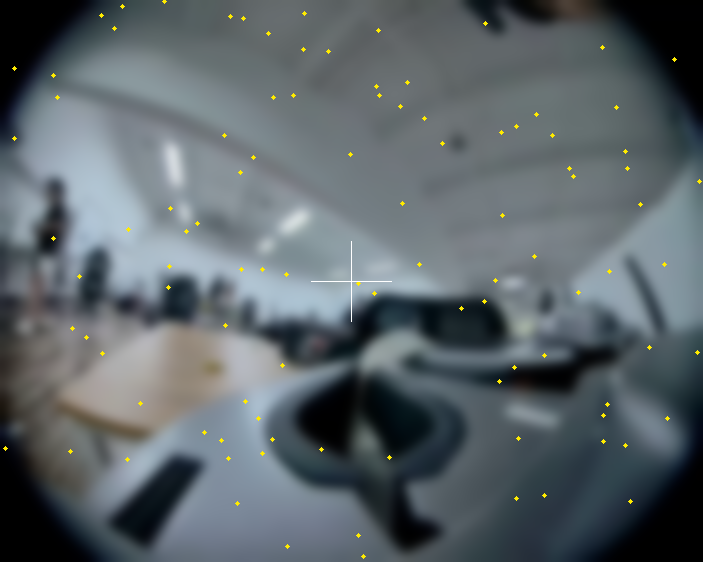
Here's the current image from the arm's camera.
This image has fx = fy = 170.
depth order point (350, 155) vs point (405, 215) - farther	Point (405, 215).
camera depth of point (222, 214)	437 cm.
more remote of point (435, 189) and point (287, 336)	Point (435, 189).
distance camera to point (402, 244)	243 cm.
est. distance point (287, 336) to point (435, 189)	353 cm.
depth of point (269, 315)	568 cm.
